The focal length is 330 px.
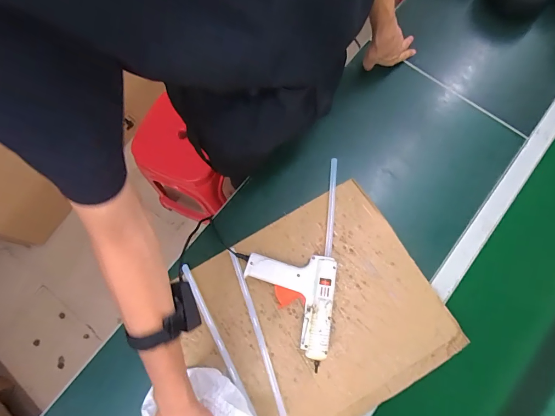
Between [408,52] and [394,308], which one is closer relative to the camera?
[394,308]

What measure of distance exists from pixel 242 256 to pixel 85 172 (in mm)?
382

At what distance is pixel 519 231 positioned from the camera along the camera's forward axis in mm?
914

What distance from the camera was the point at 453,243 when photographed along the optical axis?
2.071ft

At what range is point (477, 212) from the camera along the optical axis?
643 mm

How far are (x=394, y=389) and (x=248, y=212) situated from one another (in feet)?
1.313

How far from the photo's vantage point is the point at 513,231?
925 millimetres

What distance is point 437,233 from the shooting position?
0.645 meters

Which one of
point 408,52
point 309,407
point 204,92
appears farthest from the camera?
point 408,52

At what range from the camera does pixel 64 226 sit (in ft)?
4.932

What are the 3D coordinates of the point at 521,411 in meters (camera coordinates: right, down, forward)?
(0.427, 0.357, 0.565)

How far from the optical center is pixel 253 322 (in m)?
0.591

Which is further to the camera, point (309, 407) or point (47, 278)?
point (47, 278)

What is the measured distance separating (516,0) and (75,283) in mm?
1724

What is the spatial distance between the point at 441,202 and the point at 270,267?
37.7cm

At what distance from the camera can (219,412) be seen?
508mm

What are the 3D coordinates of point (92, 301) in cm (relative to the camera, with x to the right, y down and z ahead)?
(-77.2, 39.5, 140.8)

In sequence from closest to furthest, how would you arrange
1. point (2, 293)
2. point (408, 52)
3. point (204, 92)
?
point (204, 92) → point (408, 52) → point (2, 293)

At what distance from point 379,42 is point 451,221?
1.210 ft

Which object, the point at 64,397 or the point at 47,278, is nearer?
the point at 64,397

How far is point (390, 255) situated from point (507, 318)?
0.474 m

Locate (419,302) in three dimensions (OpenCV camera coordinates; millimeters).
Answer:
(255, 169, 585)

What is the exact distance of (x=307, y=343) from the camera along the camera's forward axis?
547 millimetres
